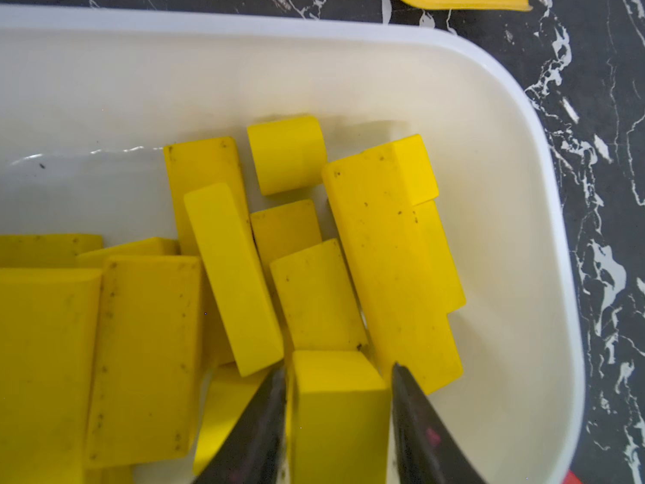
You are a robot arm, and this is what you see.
Query: Need the left-right offset of the small yellow block near (288, 142) wrt the fingertips.
Result: 0.022 meters to the left
Query: The white tub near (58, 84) vs the yellow building block near (147, 348), closer to tool tip?
Result: the yellow building block
Query: I want to point straight at the small yellow block near (288, 142). In my camera view, up or down?
Result: up
Query: Tell me how much farther the gripper must advance to line up with the small yellow block near (288, 142).
Result: around 0.058 meters
